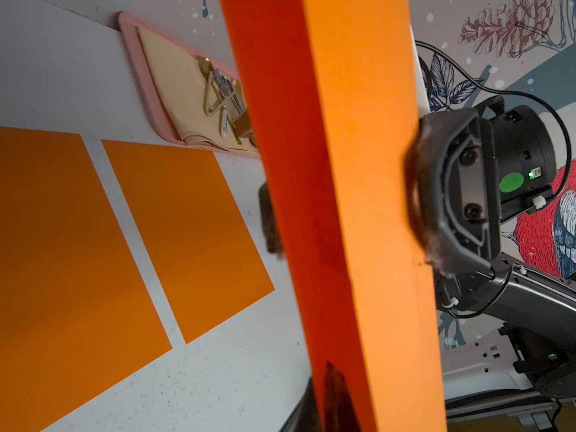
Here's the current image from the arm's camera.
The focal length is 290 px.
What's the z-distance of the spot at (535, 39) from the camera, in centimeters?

Depth: 54.5 centimeters.

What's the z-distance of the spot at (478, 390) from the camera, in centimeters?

Depth: 38.0 centimeters.

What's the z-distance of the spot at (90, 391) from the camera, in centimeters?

Depth: 31.7 centimeters.

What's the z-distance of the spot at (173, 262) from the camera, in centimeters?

Depth: 44.8 centimeters.

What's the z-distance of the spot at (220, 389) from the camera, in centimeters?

Depth: 41.4 centimeters.

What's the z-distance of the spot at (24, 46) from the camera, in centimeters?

Depth: 43.4 centimeters.

